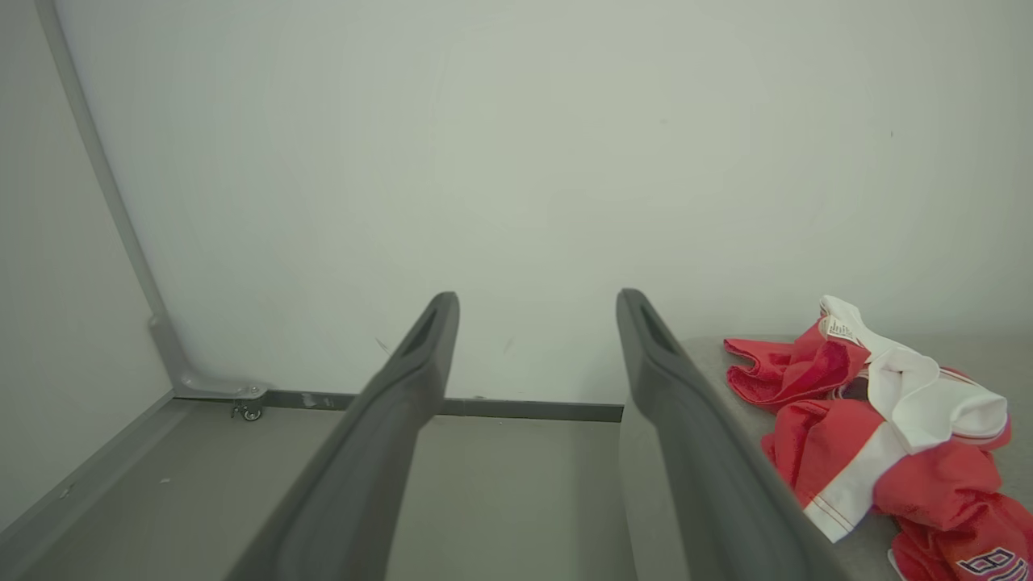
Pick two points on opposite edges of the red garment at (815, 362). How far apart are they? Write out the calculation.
Actual span ~ 13.5 cm
Opposite edges: (728, 380), (869, 352)
Span in pixels = sqrt((869 - 728)**2 + (380 - 352)**2) = 144 px
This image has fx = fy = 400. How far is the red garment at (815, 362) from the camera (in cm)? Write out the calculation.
Depth = focal length * actual span / span in pixels = 400 * 13.5 / 144 = 37.5 cm
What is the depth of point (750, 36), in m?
0.544
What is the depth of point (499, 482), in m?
0.789
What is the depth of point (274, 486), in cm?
77.1
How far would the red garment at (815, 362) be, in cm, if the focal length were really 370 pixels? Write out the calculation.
Depth = focal length * actual span / span in pixels = 370 * 13.5 / 144 = 34.7 cm
